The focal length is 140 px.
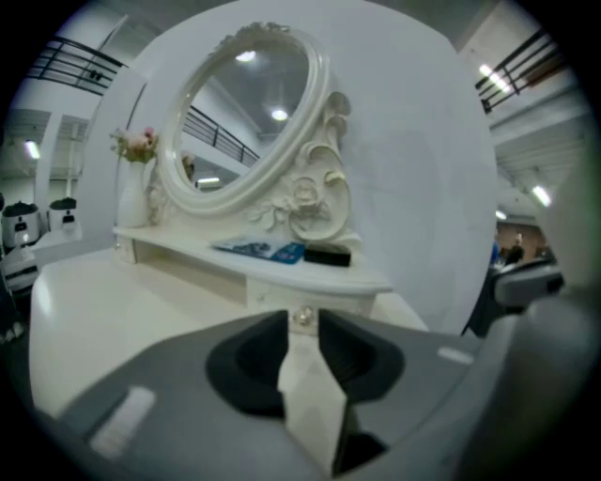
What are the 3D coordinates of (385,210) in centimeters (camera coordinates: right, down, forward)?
(19.0, -6.8, 28.9)

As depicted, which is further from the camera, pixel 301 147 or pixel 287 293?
pixel 301 147

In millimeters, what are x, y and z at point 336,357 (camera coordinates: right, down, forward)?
(22, 71, 70)

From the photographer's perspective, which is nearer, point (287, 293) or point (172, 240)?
point (287, 293)

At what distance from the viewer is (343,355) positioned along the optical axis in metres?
0.06

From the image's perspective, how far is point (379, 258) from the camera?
0.30 metres

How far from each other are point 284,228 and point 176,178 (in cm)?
36.7

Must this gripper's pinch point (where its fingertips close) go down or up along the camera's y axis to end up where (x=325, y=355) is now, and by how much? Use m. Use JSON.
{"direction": "down", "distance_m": 0.028}

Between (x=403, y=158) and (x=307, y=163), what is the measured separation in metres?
0.24

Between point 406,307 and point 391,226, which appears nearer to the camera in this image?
point 406,307

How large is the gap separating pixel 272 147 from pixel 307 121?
3.26 inches

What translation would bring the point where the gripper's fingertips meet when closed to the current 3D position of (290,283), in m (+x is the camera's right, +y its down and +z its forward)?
(-0.019, -0.010, 0.032)

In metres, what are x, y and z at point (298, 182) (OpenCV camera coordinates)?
(-0.005, -0.103, 0.241)

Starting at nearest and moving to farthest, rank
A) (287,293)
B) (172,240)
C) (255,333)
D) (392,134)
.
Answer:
(255,333), (287,293), (172,240), (392,134)

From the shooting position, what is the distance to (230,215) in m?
0.29

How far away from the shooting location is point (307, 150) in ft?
0.76

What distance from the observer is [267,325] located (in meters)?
0.08

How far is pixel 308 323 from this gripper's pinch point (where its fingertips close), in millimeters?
64

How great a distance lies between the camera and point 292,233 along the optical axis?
10.62 inches

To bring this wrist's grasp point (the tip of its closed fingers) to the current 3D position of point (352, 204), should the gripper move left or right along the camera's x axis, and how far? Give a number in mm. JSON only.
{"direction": "right", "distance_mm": 106}

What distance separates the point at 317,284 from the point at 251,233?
0.20 m

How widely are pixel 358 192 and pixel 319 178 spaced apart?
0.338 feet

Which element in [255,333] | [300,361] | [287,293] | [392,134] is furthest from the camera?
[392,134]

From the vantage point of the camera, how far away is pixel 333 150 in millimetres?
228

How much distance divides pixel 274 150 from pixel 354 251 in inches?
9.48

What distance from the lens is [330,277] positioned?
152mm

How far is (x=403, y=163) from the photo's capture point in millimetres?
266
